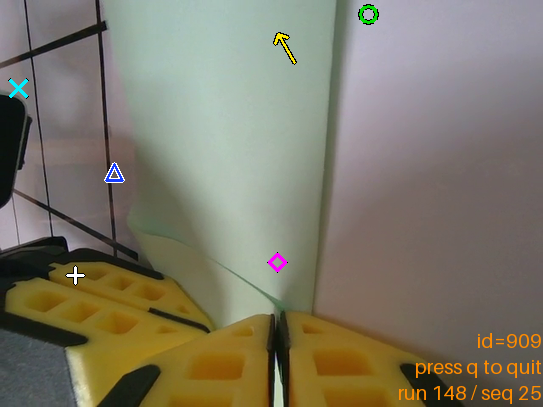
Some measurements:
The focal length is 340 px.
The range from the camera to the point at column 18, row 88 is 23.6 cm.
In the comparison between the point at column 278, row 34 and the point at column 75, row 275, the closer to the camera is the point at column 278, row 34.
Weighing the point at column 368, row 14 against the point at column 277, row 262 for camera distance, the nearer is the point at column 368, row 14.
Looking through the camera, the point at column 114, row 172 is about 15.6 cm away.
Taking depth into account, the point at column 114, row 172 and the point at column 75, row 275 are 5.4 cm apart.
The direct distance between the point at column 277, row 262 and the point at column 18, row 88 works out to 25.0 cm.
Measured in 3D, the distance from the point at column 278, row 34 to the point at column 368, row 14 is 2.4 cm.
